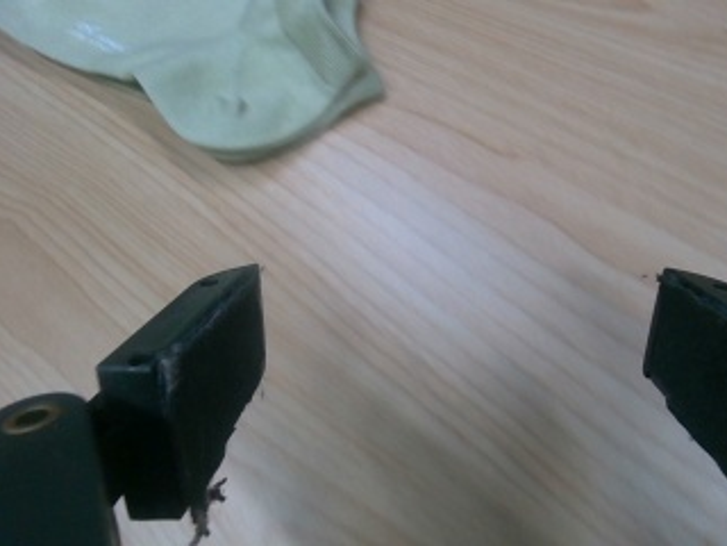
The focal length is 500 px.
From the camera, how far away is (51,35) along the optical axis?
0.220m

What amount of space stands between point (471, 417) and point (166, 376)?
83 mm

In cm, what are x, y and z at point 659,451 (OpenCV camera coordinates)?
(7.3, 4.4, 11.5)

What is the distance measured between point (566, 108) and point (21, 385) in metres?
0.193

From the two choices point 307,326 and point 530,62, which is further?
point 530,62

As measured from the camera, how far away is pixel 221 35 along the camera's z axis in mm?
196

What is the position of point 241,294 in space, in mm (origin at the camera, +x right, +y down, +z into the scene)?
(-21, 4, 88)

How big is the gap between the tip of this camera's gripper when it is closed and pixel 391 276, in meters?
0.038

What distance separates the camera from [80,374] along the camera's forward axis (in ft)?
0.481

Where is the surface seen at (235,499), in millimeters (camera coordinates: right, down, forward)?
(-31, 56, 124)

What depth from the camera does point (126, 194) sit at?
0.582 feet

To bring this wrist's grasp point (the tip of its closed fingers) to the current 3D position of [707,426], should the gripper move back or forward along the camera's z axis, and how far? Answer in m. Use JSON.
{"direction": "back", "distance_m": 0.036}

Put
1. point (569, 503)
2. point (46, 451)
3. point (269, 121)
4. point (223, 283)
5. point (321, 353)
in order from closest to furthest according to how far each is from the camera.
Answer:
point (46, 451) → point (223, 283) → point (569, 503) → point (321, 353) → point (269, 121)

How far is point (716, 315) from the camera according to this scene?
72mm

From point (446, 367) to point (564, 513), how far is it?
0.045m

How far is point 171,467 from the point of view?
0.068m

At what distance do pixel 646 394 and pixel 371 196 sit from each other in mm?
99

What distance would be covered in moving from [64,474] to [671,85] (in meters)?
0.203

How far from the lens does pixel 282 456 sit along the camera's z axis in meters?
0.128

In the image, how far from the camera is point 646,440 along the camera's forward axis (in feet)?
0.383

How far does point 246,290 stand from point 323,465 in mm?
59

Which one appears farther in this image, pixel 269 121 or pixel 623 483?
pixel 269 121

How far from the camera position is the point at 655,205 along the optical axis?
0.482ft

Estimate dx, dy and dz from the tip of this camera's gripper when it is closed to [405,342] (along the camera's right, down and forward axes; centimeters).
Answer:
(-0.7, 1.3, 2.6)

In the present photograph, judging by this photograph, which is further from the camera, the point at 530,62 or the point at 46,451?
the point at 530,62

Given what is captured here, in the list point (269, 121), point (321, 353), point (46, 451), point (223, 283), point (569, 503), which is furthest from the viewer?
point (269, 121)

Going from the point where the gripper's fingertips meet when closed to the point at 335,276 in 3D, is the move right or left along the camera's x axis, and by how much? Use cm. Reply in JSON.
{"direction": "left", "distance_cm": 2.7}
